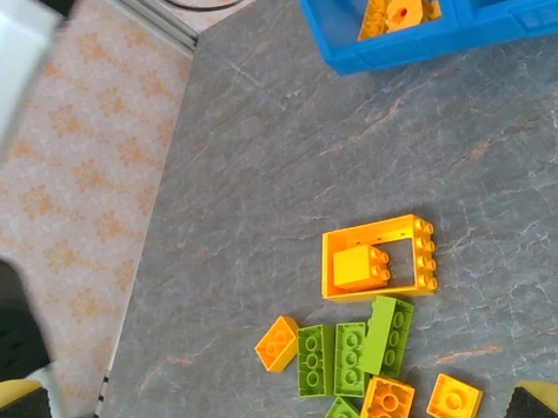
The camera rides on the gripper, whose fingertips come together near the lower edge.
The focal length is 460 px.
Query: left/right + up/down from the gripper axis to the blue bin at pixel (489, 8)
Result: Move 17.2 centimetres to the right and 7.1 centimetres up.
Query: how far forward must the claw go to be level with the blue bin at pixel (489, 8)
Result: Approximately 34.1 centimetres.
